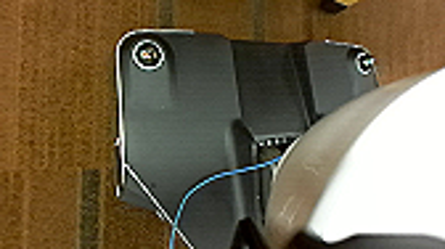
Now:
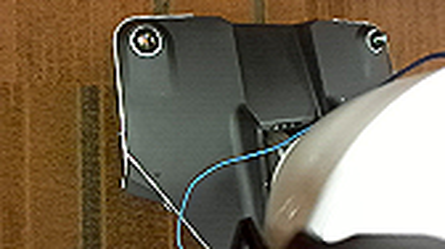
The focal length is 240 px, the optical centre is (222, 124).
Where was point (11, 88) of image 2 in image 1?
[11, 176]
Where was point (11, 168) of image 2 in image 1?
out of view
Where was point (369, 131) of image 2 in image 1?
moved
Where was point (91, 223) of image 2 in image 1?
out of view
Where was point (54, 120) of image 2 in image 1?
[53, 206]
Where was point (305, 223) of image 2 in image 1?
on the gripper
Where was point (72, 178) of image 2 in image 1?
out of view
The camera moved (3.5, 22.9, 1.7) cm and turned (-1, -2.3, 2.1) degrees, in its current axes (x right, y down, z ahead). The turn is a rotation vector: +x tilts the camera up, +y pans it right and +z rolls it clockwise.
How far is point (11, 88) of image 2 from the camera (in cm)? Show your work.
In image 1: (11, 176)
Lens distortion: small
With the camera's turn undone = (11, 176) rotated by (1, 2.3, -2.1) degrees = (30, 177)
Shift in y = 177 - 88 = 89 px
Pixels from centre = 177 - 124 = 53 px
Depth = (focal length × move down - pixels from centre × move ahead) / shift = (240 × 22.9 - 53 × 1.7) / 89 = (5496 - 90.1) / 89 = 5405.9 / 89 = 60.7 cm
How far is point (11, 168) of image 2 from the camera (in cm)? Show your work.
In image 1: out of view, so can't triangulate
Estimated depth ≈ 60.3 cm
